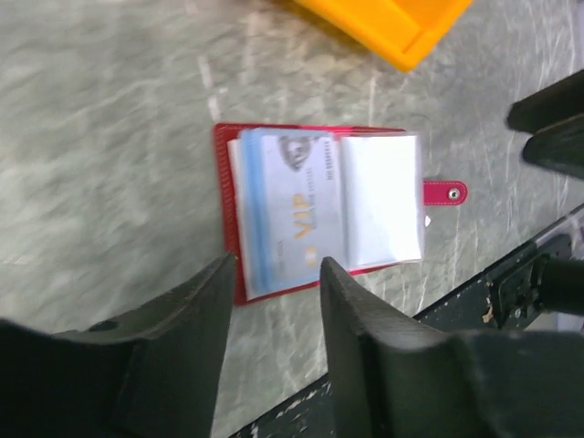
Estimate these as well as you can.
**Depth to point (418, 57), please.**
~9.5 inches

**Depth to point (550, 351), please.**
~1.3 inches

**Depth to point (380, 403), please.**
~2.2 inches

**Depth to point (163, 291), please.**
~7.2 inches

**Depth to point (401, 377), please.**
~1.8 inches

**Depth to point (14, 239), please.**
~5.9 inches

